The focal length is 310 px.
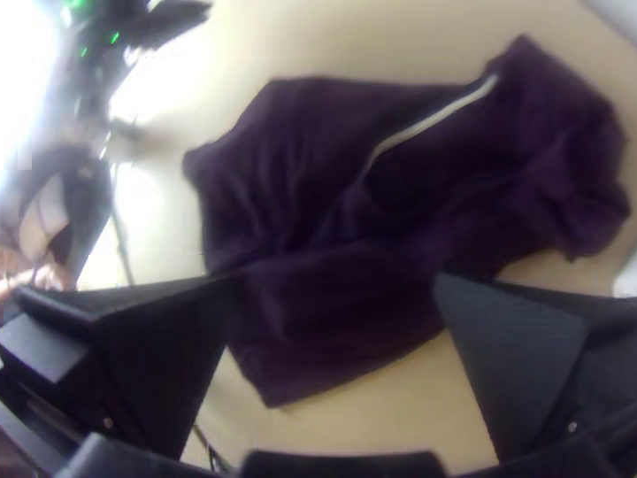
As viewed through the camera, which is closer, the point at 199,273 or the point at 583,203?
the point at 583,203

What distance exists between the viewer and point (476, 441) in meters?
0.213

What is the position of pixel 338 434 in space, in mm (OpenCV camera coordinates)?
(16, 205, 269)

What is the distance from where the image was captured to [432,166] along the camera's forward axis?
23.0 cm

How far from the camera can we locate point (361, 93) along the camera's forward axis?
26.4cm

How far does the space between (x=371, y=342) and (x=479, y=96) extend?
0.235 metres

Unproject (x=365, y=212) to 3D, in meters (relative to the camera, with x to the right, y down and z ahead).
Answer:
(0.039, -0.021, 0.246)

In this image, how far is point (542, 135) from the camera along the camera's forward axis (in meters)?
0.186

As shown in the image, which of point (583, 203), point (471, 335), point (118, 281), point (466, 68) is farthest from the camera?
point (118, 281)

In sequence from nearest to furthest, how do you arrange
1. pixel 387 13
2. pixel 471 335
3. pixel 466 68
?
pixel 471 335 < pixel 466 68 < pixel 387 13

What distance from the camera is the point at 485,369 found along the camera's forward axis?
0.074m

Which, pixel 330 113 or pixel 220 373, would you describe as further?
pixel 220 373

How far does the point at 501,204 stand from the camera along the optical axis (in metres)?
0.207

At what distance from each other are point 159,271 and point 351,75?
36.9 cm

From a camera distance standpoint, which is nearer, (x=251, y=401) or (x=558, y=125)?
(x=558, y=125)

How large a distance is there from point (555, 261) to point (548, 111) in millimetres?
130

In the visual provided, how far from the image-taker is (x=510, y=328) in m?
0.062

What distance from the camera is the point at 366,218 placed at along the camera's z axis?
0.810 feet

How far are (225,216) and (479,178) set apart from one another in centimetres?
24.3

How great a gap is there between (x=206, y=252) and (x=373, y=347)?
0.200 metres

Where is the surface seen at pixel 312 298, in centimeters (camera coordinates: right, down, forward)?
(-0.5, 4.9, 24.5)

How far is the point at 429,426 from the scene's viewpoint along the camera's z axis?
0.235 meters

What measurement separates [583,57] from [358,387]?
0.431 metres
